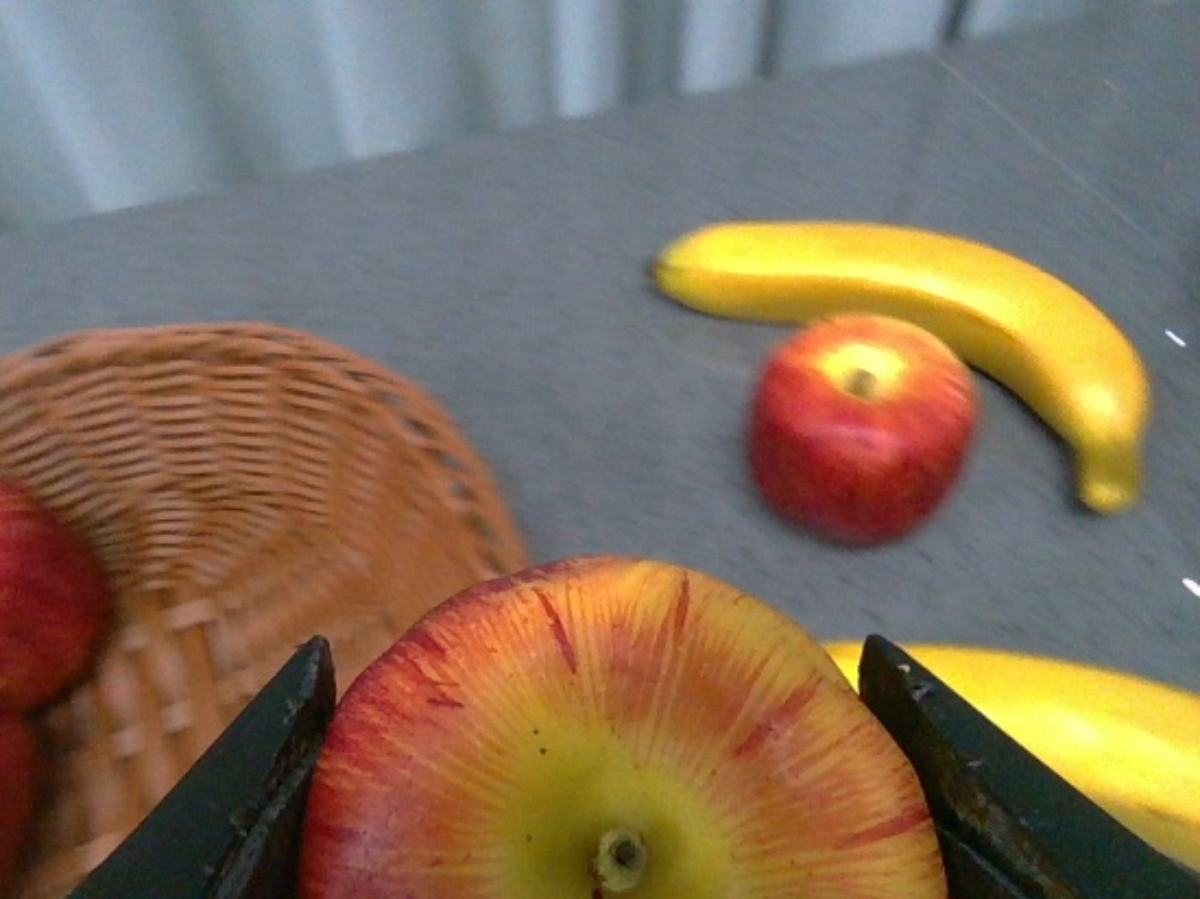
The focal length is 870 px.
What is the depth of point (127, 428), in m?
0.298
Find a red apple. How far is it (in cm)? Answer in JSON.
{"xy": [622, 788], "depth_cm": 7.6}
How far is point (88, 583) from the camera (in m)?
0.261
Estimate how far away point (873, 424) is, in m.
0.255
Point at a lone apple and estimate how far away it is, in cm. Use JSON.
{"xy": [862, 422], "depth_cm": 25.6}
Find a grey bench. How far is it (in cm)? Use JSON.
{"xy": [524, 241], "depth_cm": 42.1}
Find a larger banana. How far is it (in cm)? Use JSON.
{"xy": [1070, 745], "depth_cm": 21.6}
